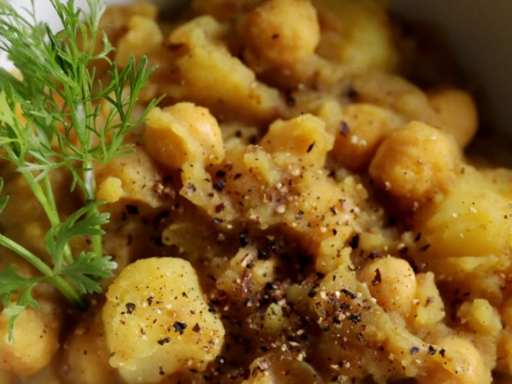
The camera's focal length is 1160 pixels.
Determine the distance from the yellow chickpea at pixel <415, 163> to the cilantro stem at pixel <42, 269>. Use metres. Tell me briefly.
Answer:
Straight line: 0.056 m.
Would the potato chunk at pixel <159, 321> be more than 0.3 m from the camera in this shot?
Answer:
no
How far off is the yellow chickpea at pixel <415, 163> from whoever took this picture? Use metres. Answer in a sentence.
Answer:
I'd estimate 0.167 m.
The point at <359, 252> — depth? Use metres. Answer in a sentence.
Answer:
I'd say 0.167 m.
